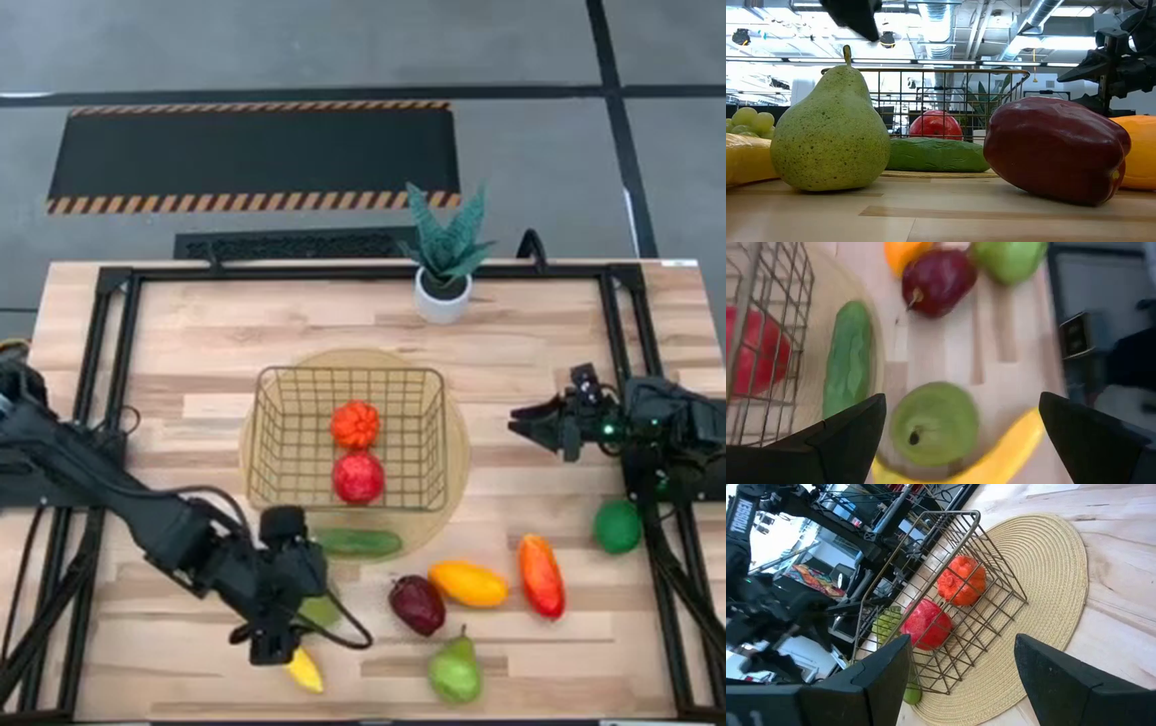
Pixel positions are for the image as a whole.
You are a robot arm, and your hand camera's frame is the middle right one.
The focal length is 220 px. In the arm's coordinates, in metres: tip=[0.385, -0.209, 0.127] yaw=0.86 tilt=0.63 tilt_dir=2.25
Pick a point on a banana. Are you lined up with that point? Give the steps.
Banana: at (995, 457)
Where the gripper would land, going straight down: (945, 411)
Error right in the image ≈ 0.050 m
Error up in the image ≈ -0.039 m
Image right, in the arm's axes = (cos(yaw), sin(yaw)) = (cos(0.86), sin(0.86)) = (0.652, 0.758)
Image up, in the arm's axes = (-sin(yaw), cos(yaw)) = (-0.758, 0.652)
Move = error right · image right + error up · image up = 0.050 · (0.652, 0.758) + (-0.039) · (-0.758, 0.652) = (0.062, 0.012) m
Target = tip + move = (0.385, -0.209) + (0.062, 0.012) = (0.447, -0.197) m
Distance to move = √(0.062² + 0.012²) = 0.063 m
Lined up (within 0.02 m)? 0.063 ≥ 0.02, so no
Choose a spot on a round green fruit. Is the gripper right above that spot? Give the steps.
Round green fruit: at (935, 423)
Where the gripper would land, going straight down: (945, 411)
Error right in the image ≈ -0.009 m
Error up in the image ≈ -0.009 m
Image right, in the arm's axes = (cos(yaw), sin(yaw)) = (cos(0.86), sin(0.86)) = (0.652, 0.758)
Image up, in the arm's axes = (-sin(yaw), cos(yaw)) = (-0.758, 0.652)
Move = error right · image right + error up · image up = -0.009 · (0.652, 0.758) + (-0.009) · (-0.758, 0.652) = (0.001, -0.013) m
Target = tip + move = (0.385, -0.209) + (0.001, -0.013) = (0.386, -0.222) m
Distance to move = √(0.001² + (-0.013)²) = 0.013 m
Lined up (within 0.02 m)? 0.013 < 0.02, so yes
